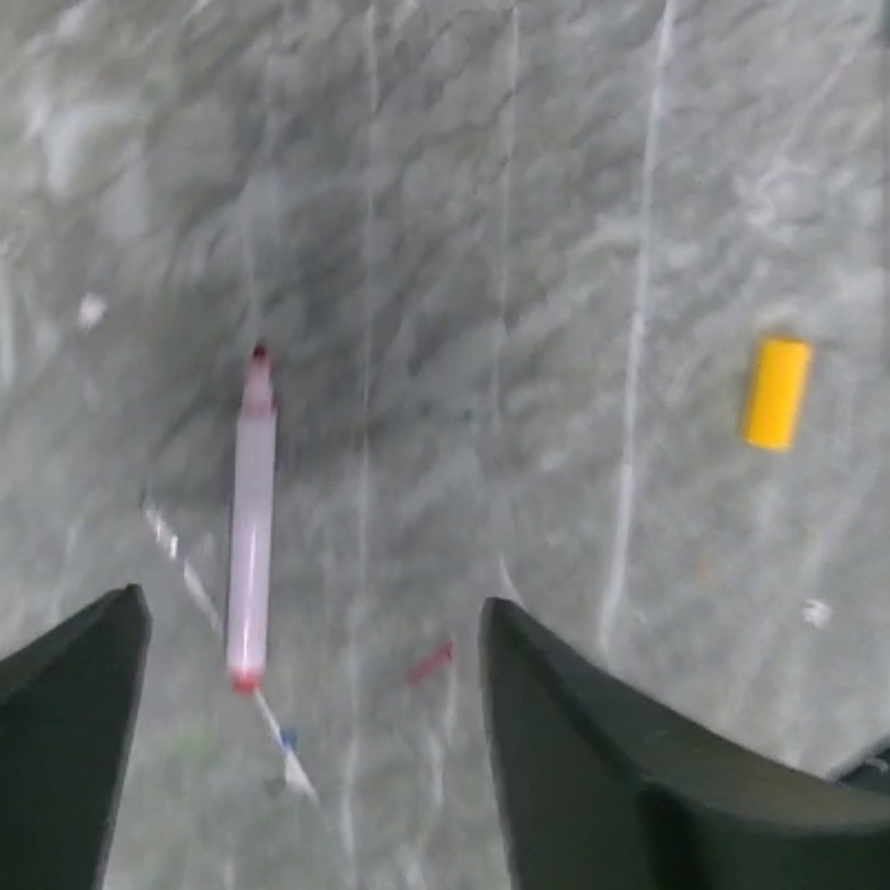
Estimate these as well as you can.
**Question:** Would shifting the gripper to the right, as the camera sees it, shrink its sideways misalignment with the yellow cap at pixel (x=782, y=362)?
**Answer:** yes

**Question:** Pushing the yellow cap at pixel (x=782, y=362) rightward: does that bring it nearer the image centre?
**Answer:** no

